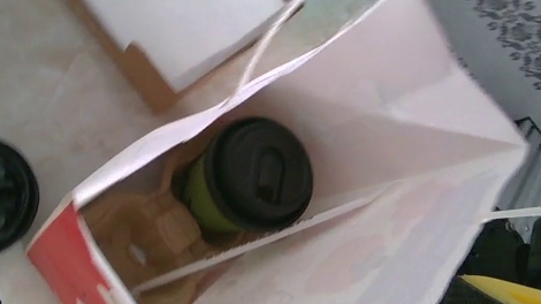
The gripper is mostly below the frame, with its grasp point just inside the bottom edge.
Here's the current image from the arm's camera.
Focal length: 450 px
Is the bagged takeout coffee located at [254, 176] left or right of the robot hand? right
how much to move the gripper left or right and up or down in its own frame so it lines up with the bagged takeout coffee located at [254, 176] right by 2.4 cm, down by 10.3 cm
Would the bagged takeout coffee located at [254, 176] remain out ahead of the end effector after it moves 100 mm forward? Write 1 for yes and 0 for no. 1
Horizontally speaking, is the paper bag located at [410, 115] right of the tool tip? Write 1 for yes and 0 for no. 1
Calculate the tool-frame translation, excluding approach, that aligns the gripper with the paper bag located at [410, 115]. right by 11.7 cm, down by 4.3 cm
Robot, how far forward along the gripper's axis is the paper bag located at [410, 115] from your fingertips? ~18.7 cm
